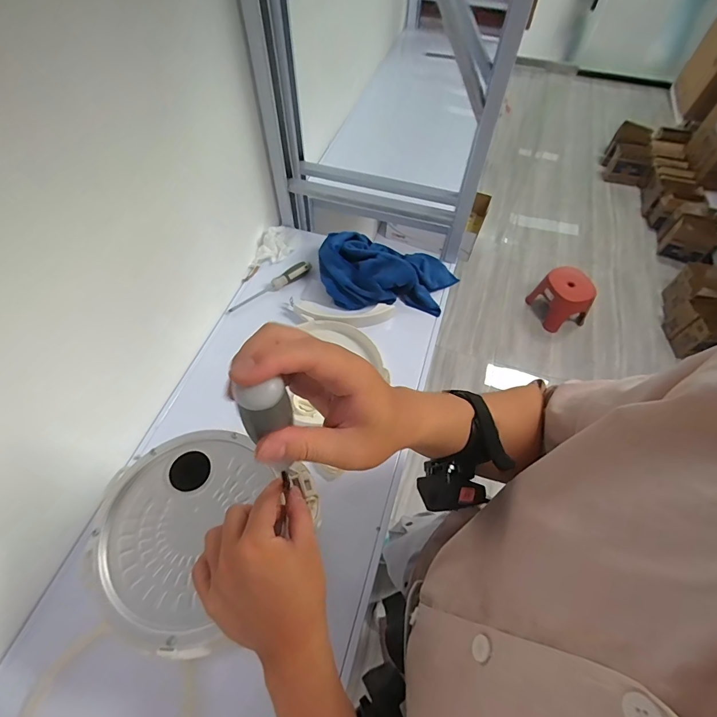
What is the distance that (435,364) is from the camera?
6.094ft

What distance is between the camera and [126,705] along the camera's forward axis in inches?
18.78

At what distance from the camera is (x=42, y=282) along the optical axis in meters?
0.667

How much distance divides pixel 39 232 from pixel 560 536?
0.834 meters

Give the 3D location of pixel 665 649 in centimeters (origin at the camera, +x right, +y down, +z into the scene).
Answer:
(13.2, 12.6, 16.9)

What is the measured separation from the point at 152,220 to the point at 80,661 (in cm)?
65.4

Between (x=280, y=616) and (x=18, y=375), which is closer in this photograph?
(x=280, y=616)

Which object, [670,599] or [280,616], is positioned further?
[280,616]

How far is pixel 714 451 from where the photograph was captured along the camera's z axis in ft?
0.712

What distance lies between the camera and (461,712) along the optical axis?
249 millimetres

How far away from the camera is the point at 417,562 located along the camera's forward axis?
0.633 meters

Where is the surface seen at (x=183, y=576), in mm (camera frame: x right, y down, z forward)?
(-159, 198, 355)

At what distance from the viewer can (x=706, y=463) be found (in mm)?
217

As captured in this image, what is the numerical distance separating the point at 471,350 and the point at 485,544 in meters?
1.682

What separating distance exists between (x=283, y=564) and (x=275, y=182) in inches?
29.30

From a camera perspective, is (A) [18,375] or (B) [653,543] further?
(A) [18,375]

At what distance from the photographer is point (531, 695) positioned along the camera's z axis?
208mm

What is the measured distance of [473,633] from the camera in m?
0.274

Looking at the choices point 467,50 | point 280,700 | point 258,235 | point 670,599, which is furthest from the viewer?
point 258,235

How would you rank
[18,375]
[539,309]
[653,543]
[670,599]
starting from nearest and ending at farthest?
[670,599] → [653,543] → [18,375] → [539,309]

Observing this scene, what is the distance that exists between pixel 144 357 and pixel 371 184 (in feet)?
1.911

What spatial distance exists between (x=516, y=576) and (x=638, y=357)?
1.877 metres

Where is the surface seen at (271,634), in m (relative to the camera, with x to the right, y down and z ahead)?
(-0.066, 0.208, 0.296)
